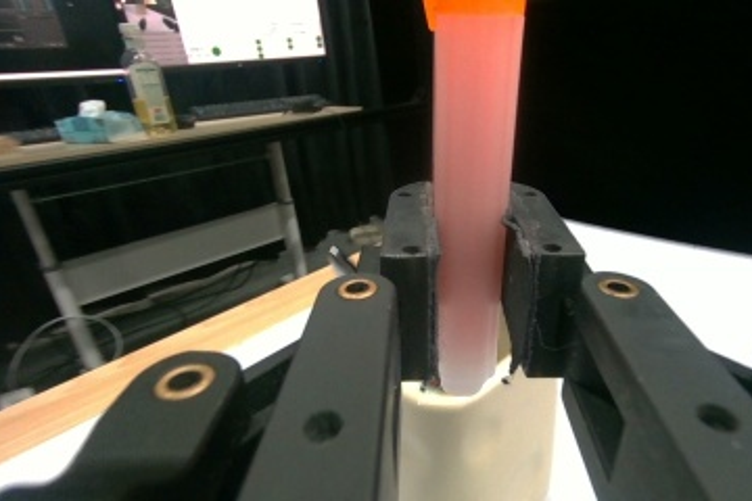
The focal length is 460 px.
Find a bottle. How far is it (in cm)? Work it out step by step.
Location: (145, 78)
Edges: (129, 83), (161, 74)
Apparent size = √((161 − 129)² + (83 − 74)²) = 33 px
Physical size ≈ 7.3 cm
Depth = focal length × physical size ÷ apparent size = 460 × 7.3 ÷ 33 = 101.8 cm
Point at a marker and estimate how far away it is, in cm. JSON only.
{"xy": [477, 26], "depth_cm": 7.9}
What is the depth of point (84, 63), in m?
1.232
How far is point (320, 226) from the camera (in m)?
2.286
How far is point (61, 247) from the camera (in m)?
1.288
